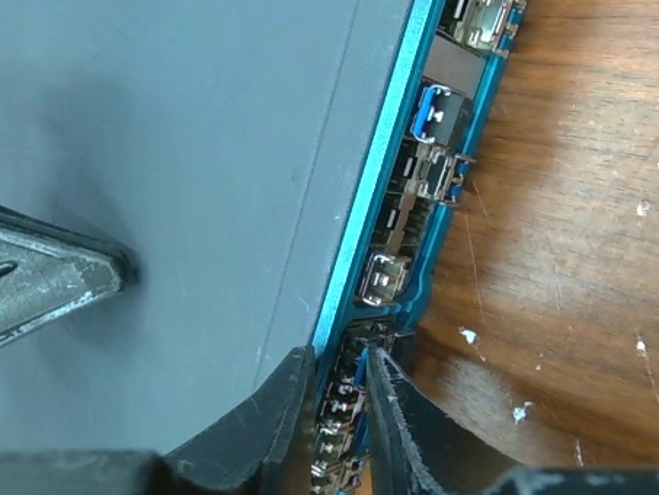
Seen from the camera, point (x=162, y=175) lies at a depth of 200 mm.
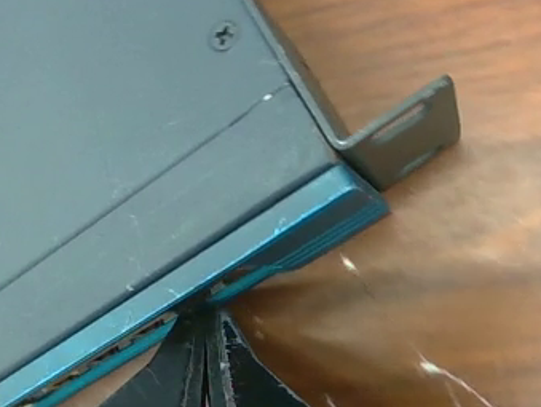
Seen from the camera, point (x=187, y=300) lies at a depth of 112 mm.
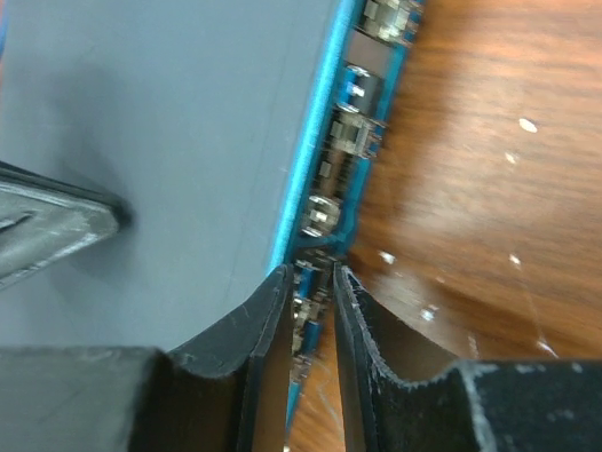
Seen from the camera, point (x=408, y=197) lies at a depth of 164 mm.
